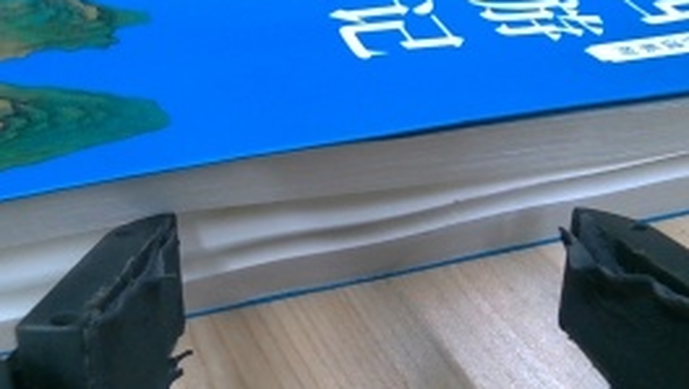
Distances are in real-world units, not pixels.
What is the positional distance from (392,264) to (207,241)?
52mm

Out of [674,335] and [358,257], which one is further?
[358,257]

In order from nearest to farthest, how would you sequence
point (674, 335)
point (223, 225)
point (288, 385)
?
point (674, 335), point (223, 225), point (288, 385)

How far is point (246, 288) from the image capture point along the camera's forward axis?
0.12 m

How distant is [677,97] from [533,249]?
4.9 cm

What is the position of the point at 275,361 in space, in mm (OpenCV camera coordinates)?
(-15, 37, 123)

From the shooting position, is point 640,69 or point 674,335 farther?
point 640,69

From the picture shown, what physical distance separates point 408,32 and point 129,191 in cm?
6.1

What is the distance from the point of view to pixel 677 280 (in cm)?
7.2

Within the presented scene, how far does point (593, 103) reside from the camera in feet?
0.30

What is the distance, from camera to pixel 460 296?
13.4 centimetres

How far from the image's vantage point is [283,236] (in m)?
0.12

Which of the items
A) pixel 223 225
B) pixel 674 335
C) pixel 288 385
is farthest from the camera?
pixel 288 385

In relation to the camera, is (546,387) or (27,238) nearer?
(27,238)

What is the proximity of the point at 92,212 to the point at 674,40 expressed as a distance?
0.374 ft

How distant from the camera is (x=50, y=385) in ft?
0.20

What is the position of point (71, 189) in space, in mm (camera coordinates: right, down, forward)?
(-39, -1, 79)

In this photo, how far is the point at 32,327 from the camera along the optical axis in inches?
2.37

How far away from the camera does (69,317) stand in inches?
2.47

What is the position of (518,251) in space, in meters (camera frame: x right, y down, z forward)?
(0.042, 0.014, 0.140)

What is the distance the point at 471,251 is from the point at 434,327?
20 mm

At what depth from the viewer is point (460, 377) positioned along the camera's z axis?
0.408 ft
